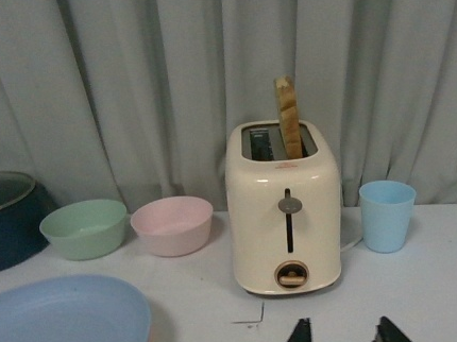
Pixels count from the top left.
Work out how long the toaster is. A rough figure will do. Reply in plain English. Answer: The length of the toaster is about 19 cm.
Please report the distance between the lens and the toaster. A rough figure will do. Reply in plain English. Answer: In this image, the depth of the toaster is roughly 44 cm.
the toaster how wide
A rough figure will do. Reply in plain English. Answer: The physical width of the toaster comes out to 13 cm.
